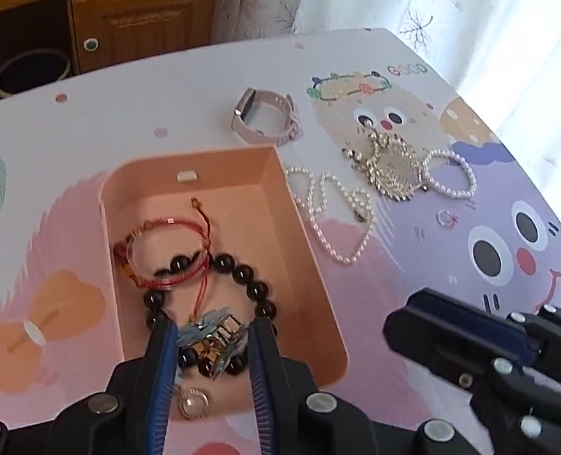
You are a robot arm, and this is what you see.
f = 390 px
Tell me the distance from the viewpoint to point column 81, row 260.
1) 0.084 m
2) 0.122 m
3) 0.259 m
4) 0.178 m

3

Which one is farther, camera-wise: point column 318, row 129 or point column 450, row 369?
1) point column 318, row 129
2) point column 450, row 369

1

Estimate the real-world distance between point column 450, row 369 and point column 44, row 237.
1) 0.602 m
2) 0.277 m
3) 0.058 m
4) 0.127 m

2

